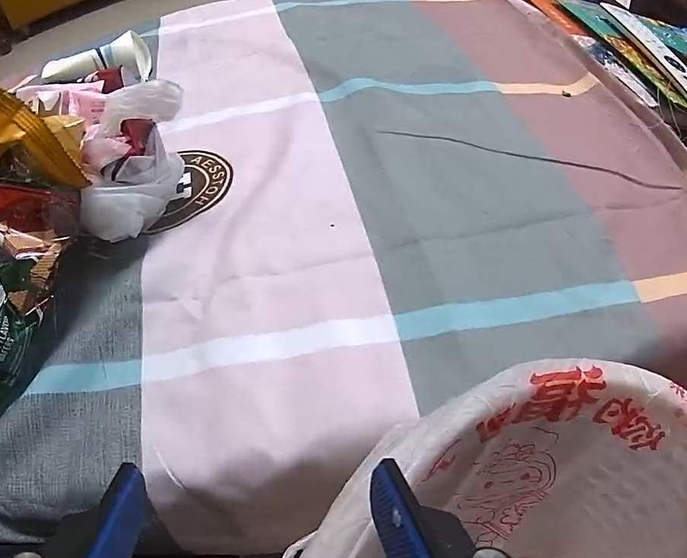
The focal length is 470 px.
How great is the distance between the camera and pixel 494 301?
24.6 centimetres

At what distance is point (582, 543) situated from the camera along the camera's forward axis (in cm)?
28.8

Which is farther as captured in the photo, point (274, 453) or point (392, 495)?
point (274, 453)

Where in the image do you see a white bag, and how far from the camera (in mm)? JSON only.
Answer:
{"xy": [574, 513], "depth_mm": 280}

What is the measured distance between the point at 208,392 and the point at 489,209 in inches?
7.76

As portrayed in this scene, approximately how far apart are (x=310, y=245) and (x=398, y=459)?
13.1 centimetres

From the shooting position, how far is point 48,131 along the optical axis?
0.652 ft

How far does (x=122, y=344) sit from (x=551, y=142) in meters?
0.325

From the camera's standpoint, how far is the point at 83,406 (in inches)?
8.23

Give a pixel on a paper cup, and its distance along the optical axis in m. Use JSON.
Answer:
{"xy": [107, 58], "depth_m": 0.344}

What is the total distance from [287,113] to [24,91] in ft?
0.726

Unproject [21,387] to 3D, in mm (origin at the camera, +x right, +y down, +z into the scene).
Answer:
(-177, 56, 212)

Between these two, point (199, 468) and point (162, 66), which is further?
point (162, 66)

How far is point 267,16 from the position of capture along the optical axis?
0.460 meters

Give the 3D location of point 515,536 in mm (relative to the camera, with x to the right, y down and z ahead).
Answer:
(140, 186, 304)

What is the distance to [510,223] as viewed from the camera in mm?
277

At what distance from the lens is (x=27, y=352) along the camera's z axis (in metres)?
0.224

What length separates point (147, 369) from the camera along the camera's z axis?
0.223 meters

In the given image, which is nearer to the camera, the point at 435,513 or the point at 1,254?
the point at 435,513
